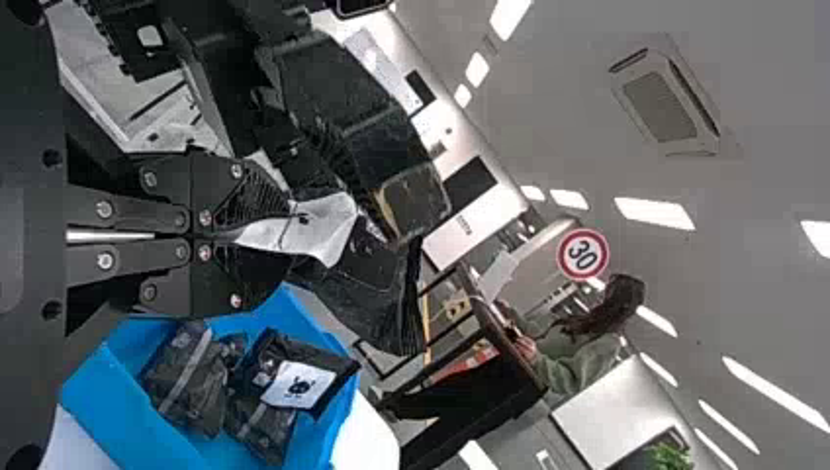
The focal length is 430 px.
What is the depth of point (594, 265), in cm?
354.1
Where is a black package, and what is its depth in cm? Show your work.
Position in the image: (292, 375)
Edges: (283, 406), (306, 343)
Apparent size = √((306 - 283)² + (406 - 343)²) = 67 px
Real size ≈ 7.2 cm
Distance = focal length · real size / apparent size = 430 · 7.2 / 67 = 46.2 cm
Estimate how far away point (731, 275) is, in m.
3.57
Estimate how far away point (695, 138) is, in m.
2.76
